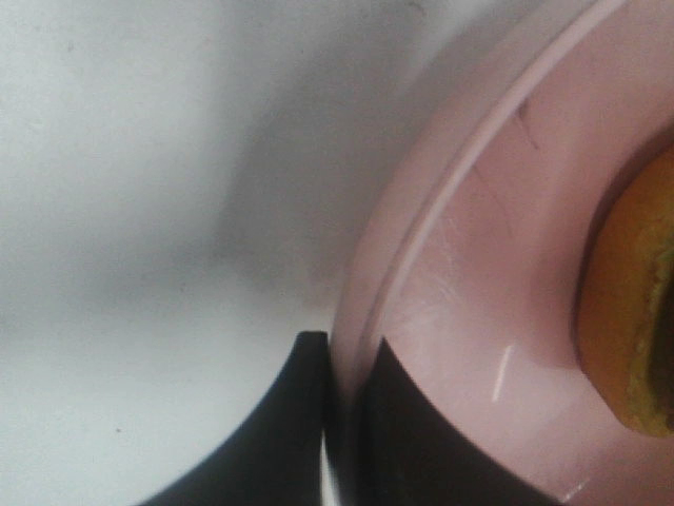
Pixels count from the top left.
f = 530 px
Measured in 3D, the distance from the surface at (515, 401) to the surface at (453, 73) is 9 cm.
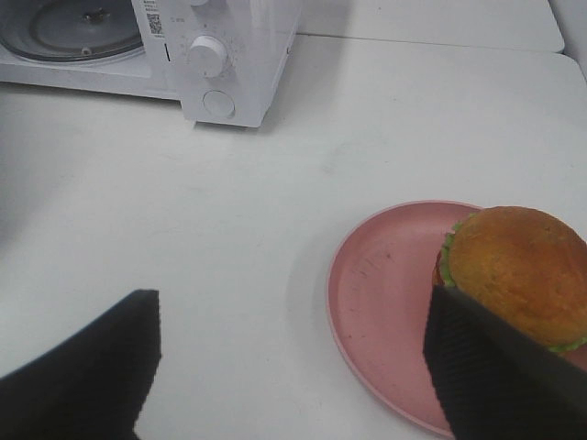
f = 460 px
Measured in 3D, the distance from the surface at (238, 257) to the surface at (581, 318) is 27 cm.
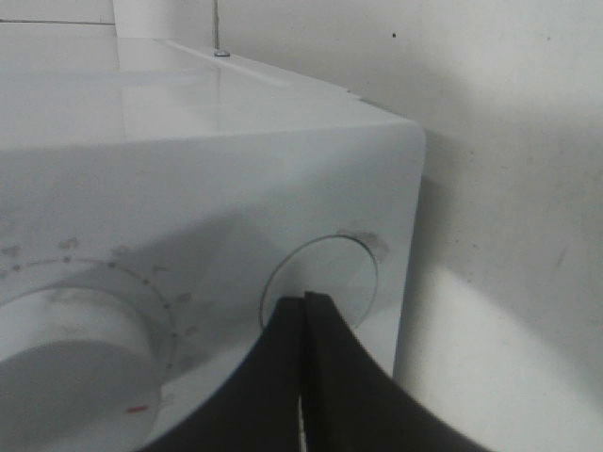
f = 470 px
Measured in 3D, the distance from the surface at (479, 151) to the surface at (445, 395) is 8 cm.
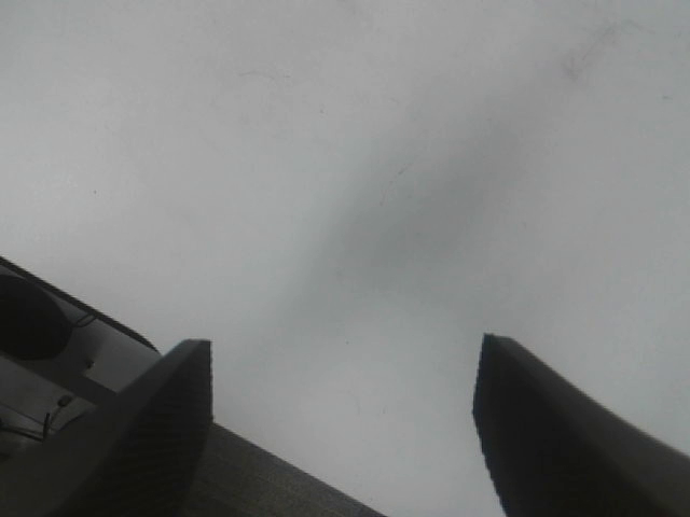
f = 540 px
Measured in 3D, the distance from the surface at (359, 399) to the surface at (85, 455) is 28 cm.
